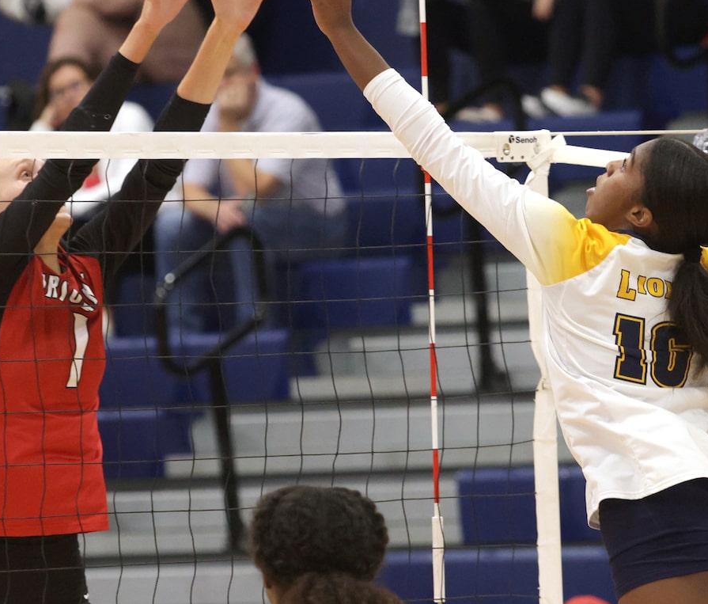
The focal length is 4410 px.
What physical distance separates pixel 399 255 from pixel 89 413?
34.3 ft

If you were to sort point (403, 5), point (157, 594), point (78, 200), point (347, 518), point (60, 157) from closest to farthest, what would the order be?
point (347, 518) → point (60, 157) → point (78, 200) → point (157, 594) → point (403, 5)

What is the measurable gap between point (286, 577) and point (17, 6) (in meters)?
15.4

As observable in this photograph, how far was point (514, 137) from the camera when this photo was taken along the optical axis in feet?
34.4

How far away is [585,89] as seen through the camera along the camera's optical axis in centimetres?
2052

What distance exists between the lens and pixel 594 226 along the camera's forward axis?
8.89 meters

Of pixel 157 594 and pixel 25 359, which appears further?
pixel 157 594

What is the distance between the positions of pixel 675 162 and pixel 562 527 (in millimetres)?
9473

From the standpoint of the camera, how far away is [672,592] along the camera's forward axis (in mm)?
8815

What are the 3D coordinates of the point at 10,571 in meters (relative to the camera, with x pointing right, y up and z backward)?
(-0.74, -0.59, -9.57)

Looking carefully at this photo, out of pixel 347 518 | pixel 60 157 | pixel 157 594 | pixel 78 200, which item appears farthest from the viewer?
pixel 157 594

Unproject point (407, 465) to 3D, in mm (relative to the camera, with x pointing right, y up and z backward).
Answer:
(206, -637, -17160)

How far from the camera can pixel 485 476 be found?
18.3 m

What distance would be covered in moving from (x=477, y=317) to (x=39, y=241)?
29.3 feet

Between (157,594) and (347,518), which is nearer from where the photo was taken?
(347,518)

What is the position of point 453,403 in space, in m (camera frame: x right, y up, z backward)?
(0.43, -0.44, -18.99)

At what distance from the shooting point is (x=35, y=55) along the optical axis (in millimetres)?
25015

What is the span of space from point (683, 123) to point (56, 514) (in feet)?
37.2

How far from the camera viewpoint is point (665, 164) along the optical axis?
886 cm

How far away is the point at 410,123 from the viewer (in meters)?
8.90

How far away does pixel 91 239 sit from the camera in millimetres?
9948

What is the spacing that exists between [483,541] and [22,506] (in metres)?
8.40
